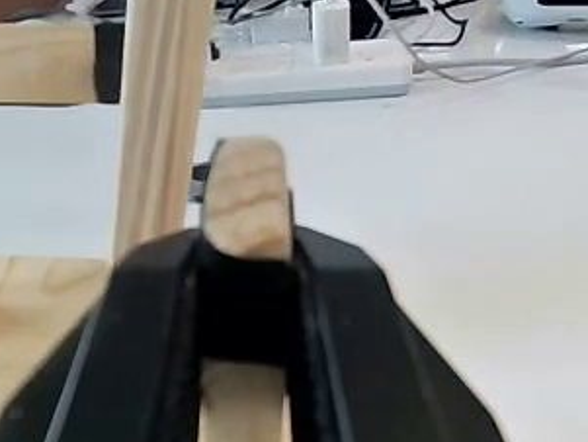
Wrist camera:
Operator: Looking at this photo, what's the depth of the short wooden crossbar at x=247, y=190? Tell me briefly.
Robot: 88 mm or so.
Operator: i need the depth for the spot at pixel x=323, y=266
Tell me briefly.
Robot: 80 mm or so.
Operator: Checking: how far is the spot at pixel x=475, y=59 from my camera right now? Tell me briefly.
Robot: It's about 517 mm away.
Operator: In this picture, how far from the camera is the spot at pixel x=547, y=65? Tell me briefly.
Robot: Somewhere near 489 mm.
Operator: How far does the camera sit from the spot at pixel x=481, y=6? Tell me briefly.
Robot: Close to 666 mm.
Operator: the spot at pixel x=172, y=300 further than 200 mm from cam
(Y/N)
Robot: N
Operator: which one closer to camera, the spot at pixel x=131, y=274 or the spot at pixel x=549, y=102? Tell me briefly.
Robot: The nearer one is the spot at pixel x=131, y=274.
Operator: Can you measure the spot at pixel x=549, y=102 to the short wooden crossbar at x=247, y=190? Tell me briefly.
Robot: Around 393 mm.
